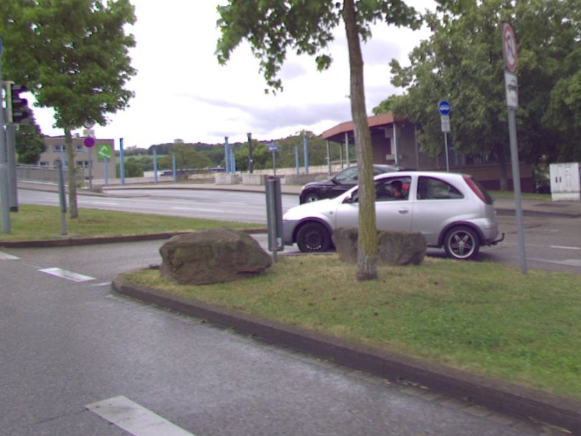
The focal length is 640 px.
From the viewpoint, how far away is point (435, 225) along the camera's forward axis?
998 centimetres

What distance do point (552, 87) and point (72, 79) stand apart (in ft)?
62.5

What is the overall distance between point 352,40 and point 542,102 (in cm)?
2082

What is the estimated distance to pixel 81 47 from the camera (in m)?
16.3

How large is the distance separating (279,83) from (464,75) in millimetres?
17601

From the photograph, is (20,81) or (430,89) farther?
(430,89)

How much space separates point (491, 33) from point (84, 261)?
2154 centimetres

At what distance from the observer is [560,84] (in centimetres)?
2318

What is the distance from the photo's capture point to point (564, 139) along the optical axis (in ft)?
93.7

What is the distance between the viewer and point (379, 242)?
736 cm

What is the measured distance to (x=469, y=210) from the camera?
9818mm

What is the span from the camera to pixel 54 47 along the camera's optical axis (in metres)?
15.7

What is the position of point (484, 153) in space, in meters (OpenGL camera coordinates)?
(8.61, 2.74, -27.33)

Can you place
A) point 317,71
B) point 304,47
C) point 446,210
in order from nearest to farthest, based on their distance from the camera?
point 304,47 → point 317,71 → point 446,210

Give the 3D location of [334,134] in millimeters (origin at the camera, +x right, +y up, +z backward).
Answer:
(2747, 5000, -39117)

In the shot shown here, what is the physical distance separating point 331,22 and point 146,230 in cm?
823

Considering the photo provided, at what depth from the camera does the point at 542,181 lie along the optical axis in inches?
1465

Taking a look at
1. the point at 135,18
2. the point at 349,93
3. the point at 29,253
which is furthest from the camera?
the point at 135,18

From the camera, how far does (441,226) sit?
392 inches

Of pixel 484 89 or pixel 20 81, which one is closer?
pixel 20 81

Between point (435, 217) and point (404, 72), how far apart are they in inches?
833

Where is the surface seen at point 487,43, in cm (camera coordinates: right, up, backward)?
(857, 732, -2640)

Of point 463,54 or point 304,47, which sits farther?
point 463,54
